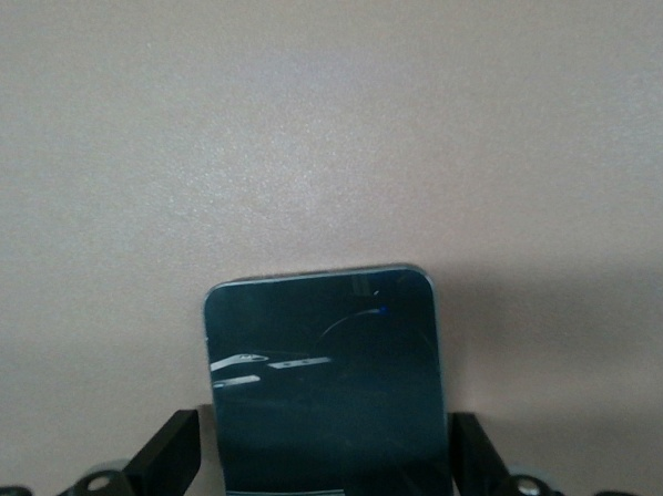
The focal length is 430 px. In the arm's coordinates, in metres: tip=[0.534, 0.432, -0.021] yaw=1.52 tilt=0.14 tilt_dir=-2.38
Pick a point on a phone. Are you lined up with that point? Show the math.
Phone: pixel (329, 393)
Going straight down, the gripper lands at: (329, 423)
Gap right in the image ≈ 0.005 m
Gap up in the image ≈ 0.021 m
Image right, in the arm's axes = (cos(yaw), sin(yaw)) = (cos(1.52), sin(1.52)) = (0.051, 0.999)
Image up, in the arm's axes = (-sin(yaw), cos(yaw)) = (-0.999, 0.051)
Move = gap right × image right + gap up × image up = 0.005 × (0.051, 0.999) + 0.021 × (-0.999, 0.051) = (-0.021, 0.006) m
Goal = tip + move = (0.534, 0.432) + (-0.021, 0.006) = (0.513, 0.438) m
Distance to move = √((-0.021)² + 0.006²) = 0.022 m
Lined up (within 0.02 m)? 0.022 ≥ 0.02, so no
